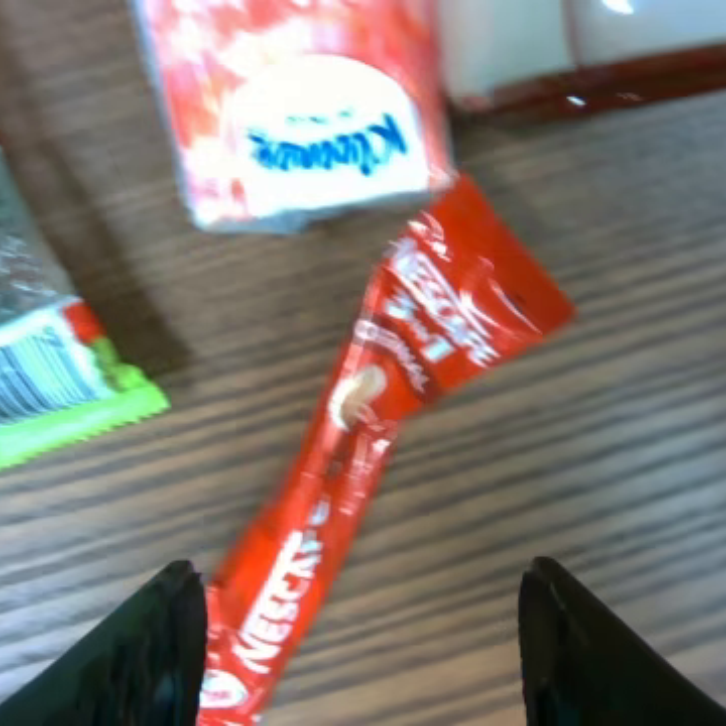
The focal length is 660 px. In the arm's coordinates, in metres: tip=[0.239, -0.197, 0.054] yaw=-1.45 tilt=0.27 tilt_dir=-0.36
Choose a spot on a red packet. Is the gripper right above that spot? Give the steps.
Red packet: at (442, 345)
Spot straight below the gripper: (331, 451)
Gap right in the picture ≈ 0.023 m
Gap up in the picture ≈ 0.026 m
Picture right, in the arm's axes = (cos(yaw), sin(yaw)) = (cos(-1.45), sin(-1.45)) = (0.121, -0.993)
Picture up, in the arm's axes = (-sin(yaw), cos(yaw)) = (0.993, 0.121)
Move = gap right × picture right + gap up × picture up = 0.023 × (0.121, -0.993) + 0.026 × (0.993, 0.121) = (0.029, -0.020) m
Target = tip + move = (0.239, -0.197) + (0.029, -0.020) = (0.268, -0.217) m
Length of the move = √(0.029² + (-0.020)²) = 0.035 m
Lined up (within 0.02 m)? 0.035 ≥ 0.02, so no
